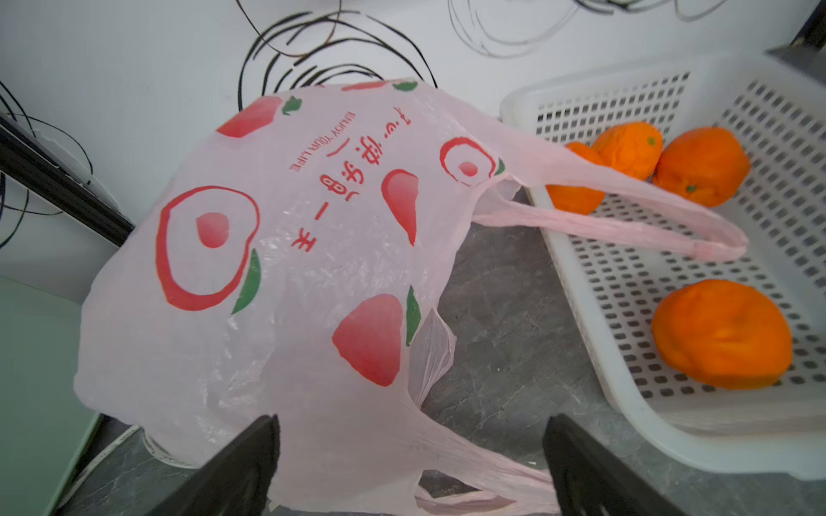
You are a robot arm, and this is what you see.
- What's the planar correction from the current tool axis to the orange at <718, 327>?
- Aligning the claw with the orange at <718, 327> in gripper coordinates takes 21.6 cm right and 4.1 cm down.
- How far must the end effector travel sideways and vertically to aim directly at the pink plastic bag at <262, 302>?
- Slide 7.6 cm left and 0.4 cm up.
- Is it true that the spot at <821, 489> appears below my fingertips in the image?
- Yes.
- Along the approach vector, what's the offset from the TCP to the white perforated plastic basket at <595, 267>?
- About 21.4 cm.
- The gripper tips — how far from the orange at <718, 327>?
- Distance is 24.1 cm.
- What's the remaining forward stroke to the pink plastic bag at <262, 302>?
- Roughly 6.1 cm.
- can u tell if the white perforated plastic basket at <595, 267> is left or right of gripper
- I'm going with right.
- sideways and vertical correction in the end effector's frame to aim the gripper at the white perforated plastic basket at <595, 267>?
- It's 20.1 cm right and 6.0 cm down in the gripper's frame.
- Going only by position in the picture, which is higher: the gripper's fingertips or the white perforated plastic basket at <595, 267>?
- The white perforated plastic basket at <595, 267> is higher in the picture.
